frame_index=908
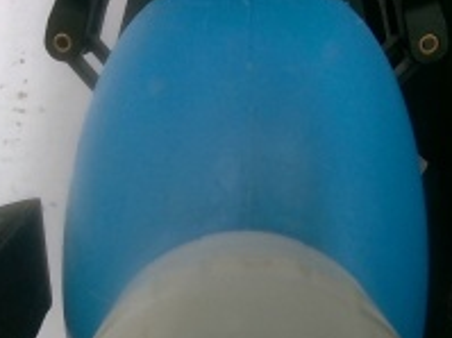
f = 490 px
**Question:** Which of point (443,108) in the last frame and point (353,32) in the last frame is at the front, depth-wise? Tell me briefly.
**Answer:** Going with point (353,32) in the last frame.

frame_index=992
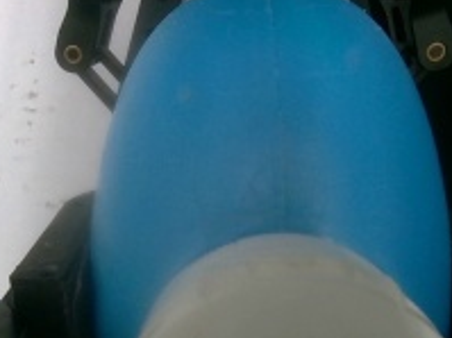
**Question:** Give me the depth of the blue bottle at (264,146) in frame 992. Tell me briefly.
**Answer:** The camera is 6.6 centimetres from the blue bottle at (264,146) in frame 992.

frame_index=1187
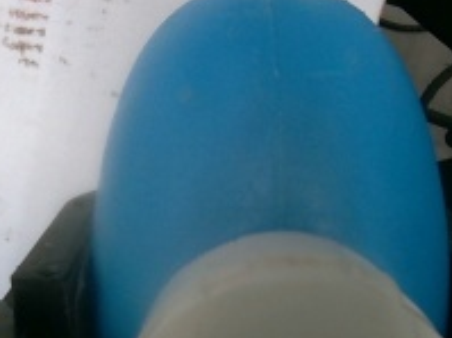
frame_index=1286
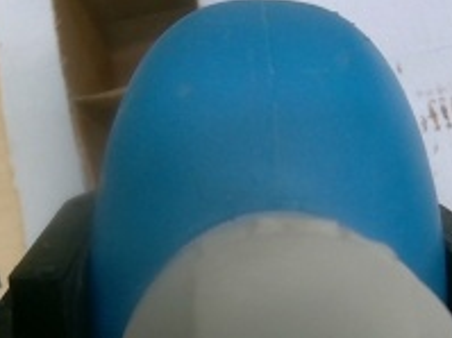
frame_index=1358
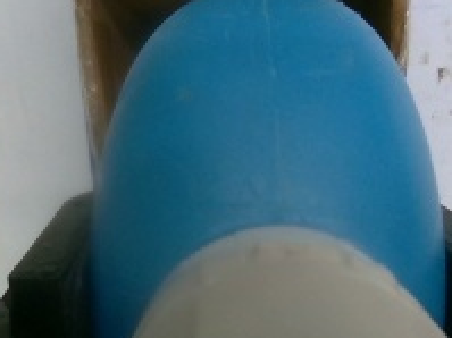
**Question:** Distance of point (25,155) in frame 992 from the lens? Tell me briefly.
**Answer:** Looks like 33.8 centimetres.

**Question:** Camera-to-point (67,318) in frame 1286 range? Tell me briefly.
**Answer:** It's 6.9 centimetres away.

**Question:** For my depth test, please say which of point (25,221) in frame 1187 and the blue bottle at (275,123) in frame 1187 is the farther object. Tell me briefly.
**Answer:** Point (25,221) in frame 1187 sits farther back.

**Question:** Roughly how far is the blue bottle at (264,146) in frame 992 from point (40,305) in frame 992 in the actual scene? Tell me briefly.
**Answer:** Looks like 3.9 centimetres.

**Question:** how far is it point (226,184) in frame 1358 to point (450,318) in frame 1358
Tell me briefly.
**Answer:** Roughly 4.5 centimetres.

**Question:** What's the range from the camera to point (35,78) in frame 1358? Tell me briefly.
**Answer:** Depth: 32.5 centimetres.

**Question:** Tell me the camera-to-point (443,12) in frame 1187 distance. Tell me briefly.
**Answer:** Close to 51.0 centimetres.

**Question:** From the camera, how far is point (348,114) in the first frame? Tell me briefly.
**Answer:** It's about 6.7 centimetres away.

